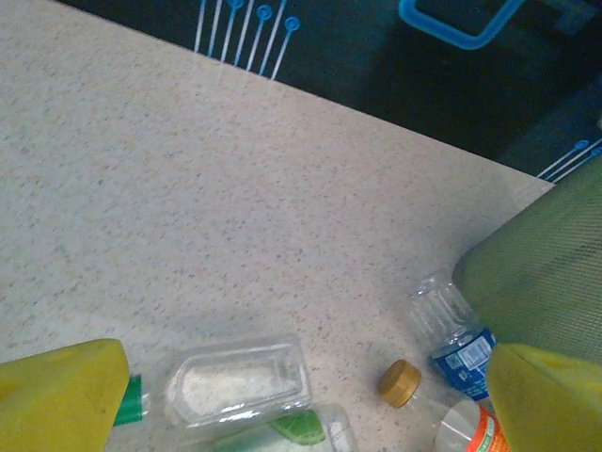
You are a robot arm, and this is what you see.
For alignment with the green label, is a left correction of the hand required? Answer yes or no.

yes

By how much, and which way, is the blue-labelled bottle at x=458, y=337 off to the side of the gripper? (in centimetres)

About 14.6 centimeters to the right.

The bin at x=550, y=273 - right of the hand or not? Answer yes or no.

yes

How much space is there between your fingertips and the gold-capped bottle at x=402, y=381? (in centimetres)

Estimated at 25.7 centimeters.

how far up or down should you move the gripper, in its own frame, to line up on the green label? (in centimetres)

I'd say 16.5 centimeters down.

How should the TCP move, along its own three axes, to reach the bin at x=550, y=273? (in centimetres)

It's 21.6 centimeters to the right, 11.0 centimeters down and 20.3 centimeters forward.

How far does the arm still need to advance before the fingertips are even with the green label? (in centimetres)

Looks like 8.9 centimeters.

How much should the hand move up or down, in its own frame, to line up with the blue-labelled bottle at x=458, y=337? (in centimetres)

The gripper should go 18.1 centimeters down.

